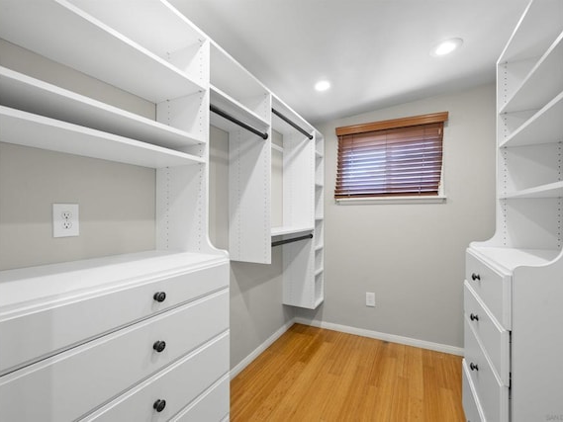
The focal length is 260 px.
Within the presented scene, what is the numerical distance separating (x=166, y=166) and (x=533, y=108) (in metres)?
2.02

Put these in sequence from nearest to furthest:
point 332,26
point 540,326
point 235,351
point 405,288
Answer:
point 540,326 → point 332,26 → point 235,351 → point 405,288

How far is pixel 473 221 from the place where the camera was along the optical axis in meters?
2.25

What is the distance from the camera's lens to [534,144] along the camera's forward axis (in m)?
1.46

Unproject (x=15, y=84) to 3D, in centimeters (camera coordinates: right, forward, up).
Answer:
(-70, 69, 33)

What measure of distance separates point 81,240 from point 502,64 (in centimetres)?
236

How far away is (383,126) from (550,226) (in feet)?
4.94

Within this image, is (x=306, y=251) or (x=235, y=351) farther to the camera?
(x=306, y=251)

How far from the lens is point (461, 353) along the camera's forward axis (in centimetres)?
229

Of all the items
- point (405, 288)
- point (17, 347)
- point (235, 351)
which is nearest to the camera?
point (17, 347)

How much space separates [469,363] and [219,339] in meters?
1.40

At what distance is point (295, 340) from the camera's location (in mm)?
2605

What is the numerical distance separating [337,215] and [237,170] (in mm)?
1318

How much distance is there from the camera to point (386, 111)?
259 cm

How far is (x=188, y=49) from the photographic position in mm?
1264

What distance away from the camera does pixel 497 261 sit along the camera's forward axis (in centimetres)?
112

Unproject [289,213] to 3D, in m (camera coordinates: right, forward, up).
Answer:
(0.08, 2.66, -0.03)

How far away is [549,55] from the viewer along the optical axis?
0.99 m

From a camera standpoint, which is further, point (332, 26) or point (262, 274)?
point (262, 274)

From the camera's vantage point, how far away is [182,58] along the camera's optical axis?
128 cm

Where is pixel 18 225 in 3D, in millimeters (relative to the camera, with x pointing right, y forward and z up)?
(-907, 900, -51)

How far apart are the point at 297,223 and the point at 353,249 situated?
2.15 feet

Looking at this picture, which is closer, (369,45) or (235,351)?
(369,45)
